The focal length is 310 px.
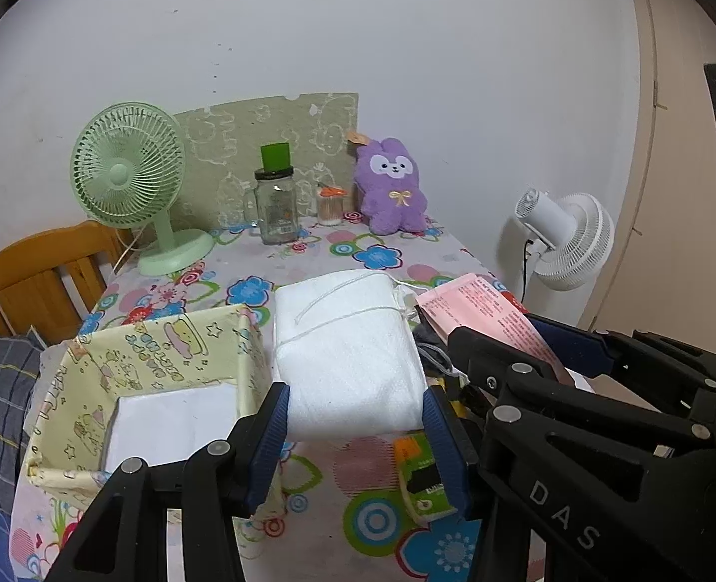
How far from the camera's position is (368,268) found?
48.6 cm

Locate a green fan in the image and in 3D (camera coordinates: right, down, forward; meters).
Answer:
(132, 187), at (-0.339, -0.164, 0.354)

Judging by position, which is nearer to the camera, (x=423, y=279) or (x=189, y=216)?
(x=423, y=279)

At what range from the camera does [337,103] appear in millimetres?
565

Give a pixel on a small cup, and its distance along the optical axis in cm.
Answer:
[329, 206], 60.9 cm

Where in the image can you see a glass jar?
(276, 206)

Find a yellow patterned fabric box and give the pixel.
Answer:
(152, 359)

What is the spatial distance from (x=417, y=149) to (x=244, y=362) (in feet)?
2.101

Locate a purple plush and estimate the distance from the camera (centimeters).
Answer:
[395,187], 57.3 centimeters

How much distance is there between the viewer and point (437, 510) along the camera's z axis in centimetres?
17.1

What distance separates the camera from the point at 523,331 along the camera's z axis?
12.9 cm

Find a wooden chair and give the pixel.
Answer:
(36, 281)

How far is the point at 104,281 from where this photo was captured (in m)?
0.613

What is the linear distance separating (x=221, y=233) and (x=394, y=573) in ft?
2.176

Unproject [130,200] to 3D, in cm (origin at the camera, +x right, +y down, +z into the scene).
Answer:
(-35.1, -14.8, 36.6)

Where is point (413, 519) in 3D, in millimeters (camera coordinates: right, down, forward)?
(42, 169, 179)

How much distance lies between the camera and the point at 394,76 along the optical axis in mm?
551

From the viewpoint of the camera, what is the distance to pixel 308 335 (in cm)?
13.5

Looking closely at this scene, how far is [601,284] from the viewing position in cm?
99.8

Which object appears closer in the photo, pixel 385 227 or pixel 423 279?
pixel 423 279

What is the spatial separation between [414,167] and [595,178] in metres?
0.771

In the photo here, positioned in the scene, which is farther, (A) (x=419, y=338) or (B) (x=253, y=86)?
(B) (x=253, y=86)

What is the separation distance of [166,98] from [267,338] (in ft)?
1.828
